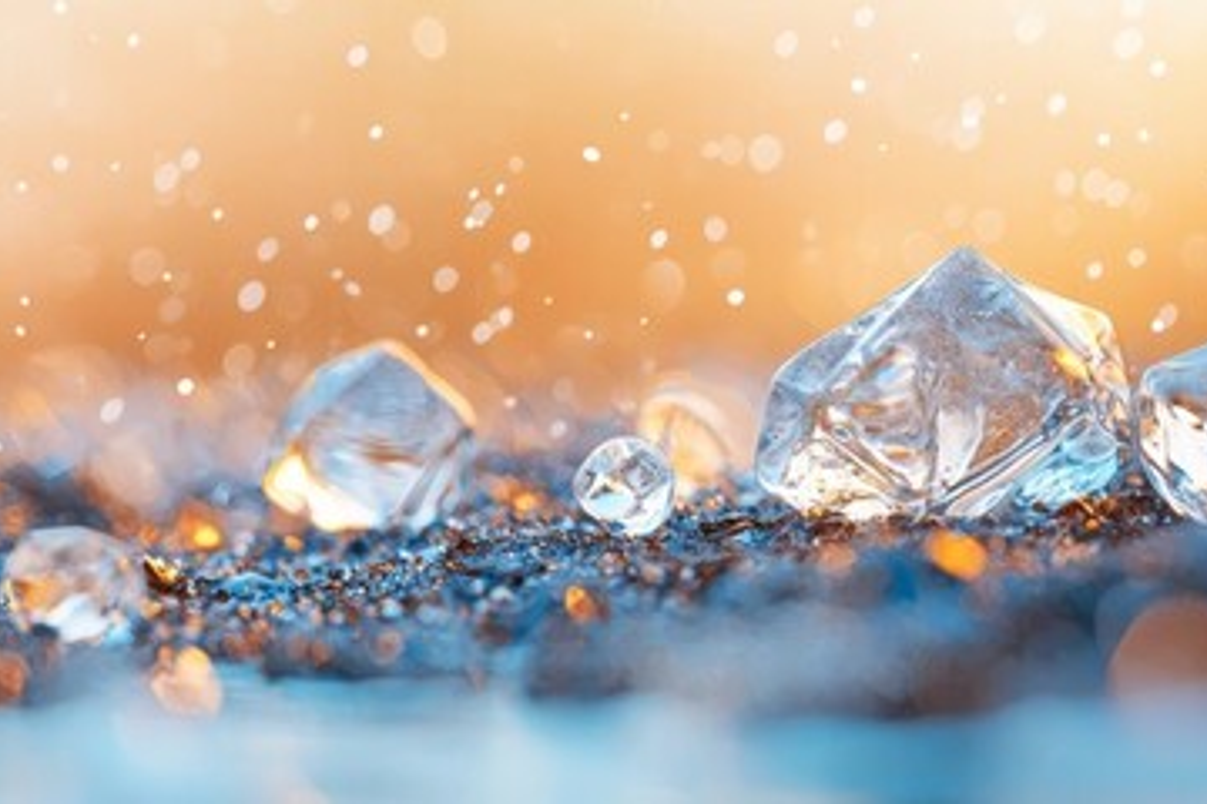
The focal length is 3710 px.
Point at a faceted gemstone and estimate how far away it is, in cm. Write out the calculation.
Location: (950, 403)
Edge pixels: (762, 433), (1124, 376)
Size in the image = √((1124 - 762)² + (433 - 376)²) = 366 px
Real size ≈ 1.9 cm
Distance = focal length · real size / size in the image = 3710 · 1.9 / 366 = 19.3 cm
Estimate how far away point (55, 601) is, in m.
0.171
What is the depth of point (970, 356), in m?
0.192
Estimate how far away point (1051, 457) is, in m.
0.191
